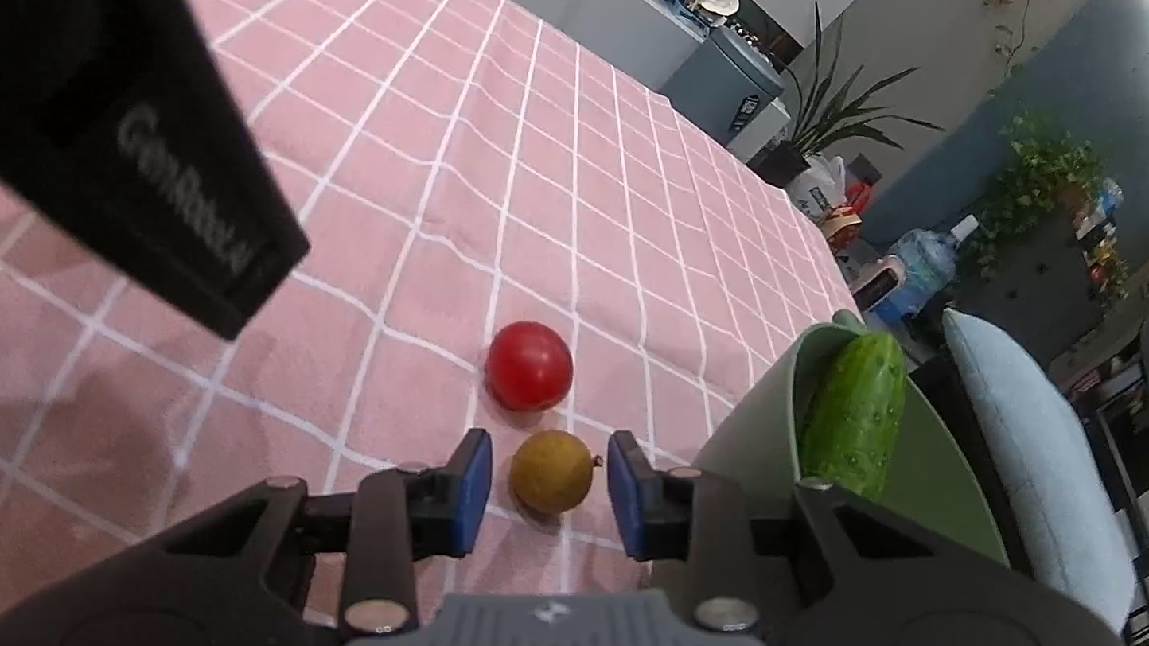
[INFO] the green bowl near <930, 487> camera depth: 23.1 centimeters.
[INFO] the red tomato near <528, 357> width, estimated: 2.8 centimeters.
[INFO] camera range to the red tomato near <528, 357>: 18.9 centimeters.
